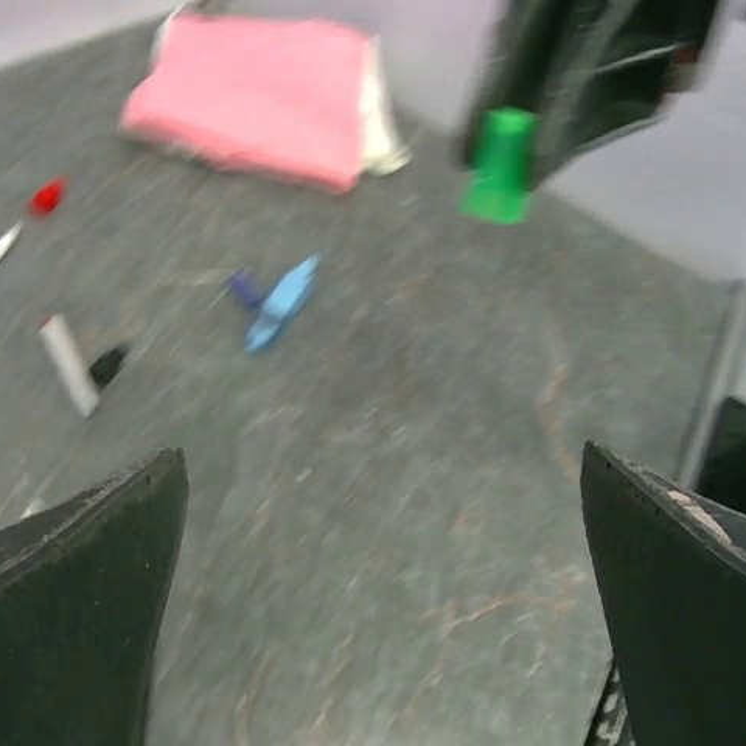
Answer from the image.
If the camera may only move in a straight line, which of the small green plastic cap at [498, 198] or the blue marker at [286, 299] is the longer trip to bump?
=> The blue marker.
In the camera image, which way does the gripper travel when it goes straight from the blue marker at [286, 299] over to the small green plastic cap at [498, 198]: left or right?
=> Right.
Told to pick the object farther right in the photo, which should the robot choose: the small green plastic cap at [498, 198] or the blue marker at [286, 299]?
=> The small green plastic cap.
